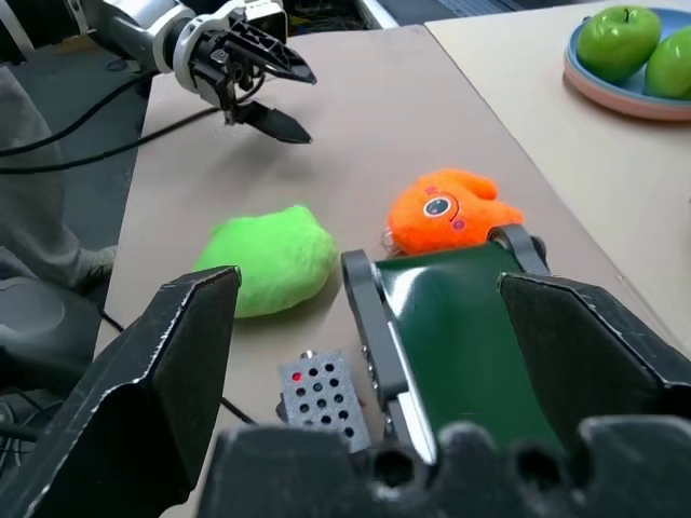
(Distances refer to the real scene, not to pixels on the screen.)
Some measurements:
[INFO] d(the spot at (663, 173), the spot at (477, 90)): 21.1 centimeters
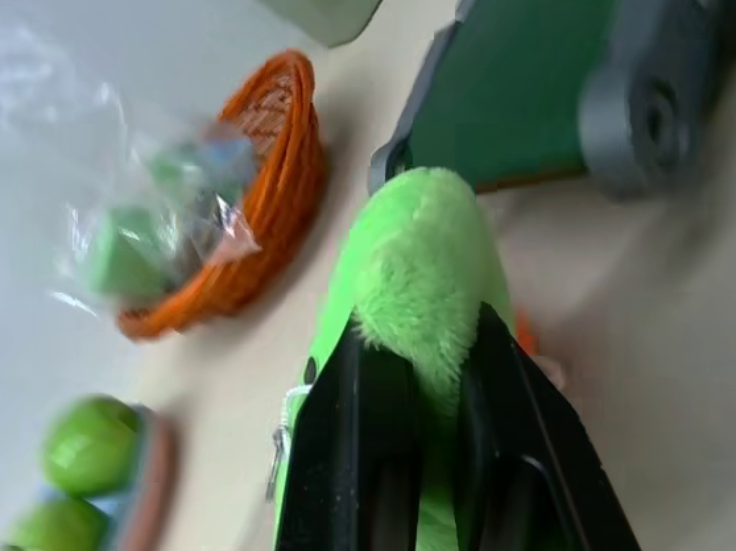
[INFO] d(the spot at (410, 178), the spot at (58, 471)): 37.4 centimeters
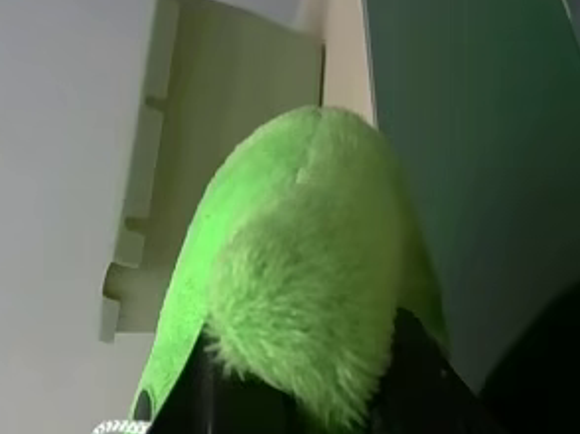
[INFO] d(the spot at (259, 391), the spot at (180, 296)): 3.3 centimeters
